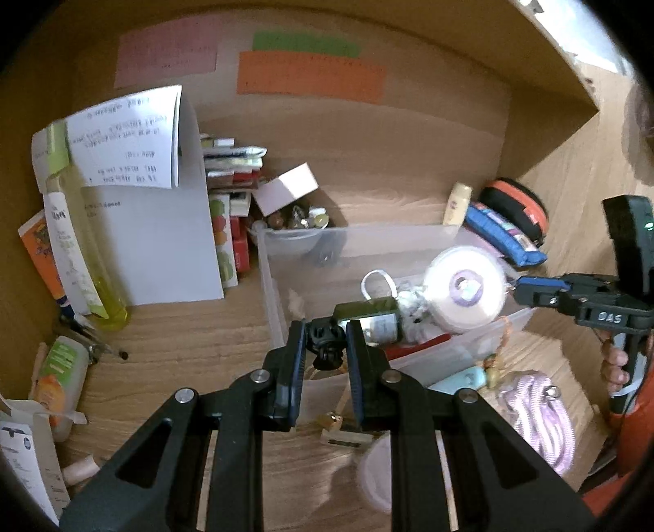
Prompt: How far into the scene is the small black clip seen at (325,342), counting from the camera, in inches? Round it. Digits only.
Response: 4

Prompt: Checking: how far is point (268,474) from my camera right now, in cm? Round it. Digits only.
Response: 12

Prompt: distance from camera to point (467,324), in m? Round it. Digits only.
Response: 0.16

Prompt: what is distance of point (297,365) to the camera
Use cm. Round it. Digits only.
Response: 9

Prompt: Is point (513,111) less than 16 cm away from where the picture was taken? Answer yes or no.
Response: No.

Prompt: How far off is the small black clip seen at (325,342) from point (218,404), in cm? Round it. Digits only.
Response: 6

